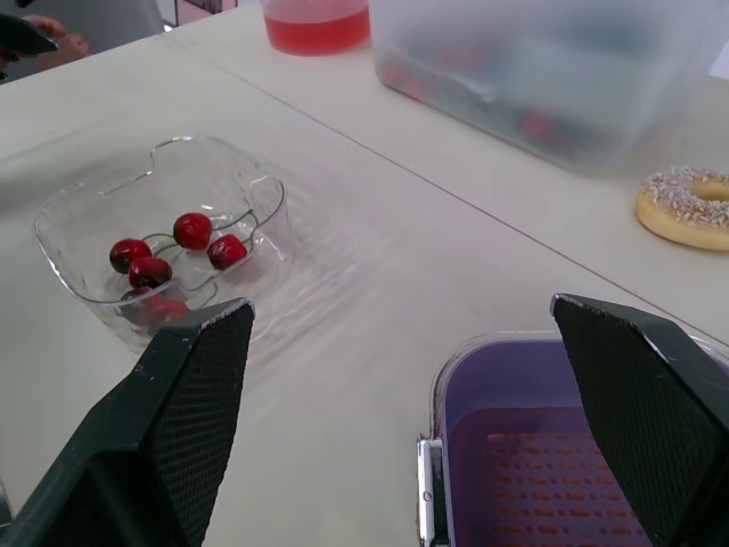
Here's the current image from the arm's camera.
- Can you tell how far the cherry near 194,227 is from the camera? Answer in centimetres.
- Looks like 36.6 centimetres.
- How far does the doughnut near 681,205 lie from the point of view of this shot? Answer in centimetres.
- Maybe 33.9 centimetres.
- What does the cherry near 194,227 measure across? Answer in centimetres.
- Somewhere near 3.0 centimetres.
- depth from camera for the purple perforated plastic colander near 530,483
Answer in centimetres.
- 22.5 centimetres, roughly.
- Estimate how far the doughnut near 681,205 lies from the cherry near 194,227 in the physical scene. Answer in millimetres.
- ~387 millimetres
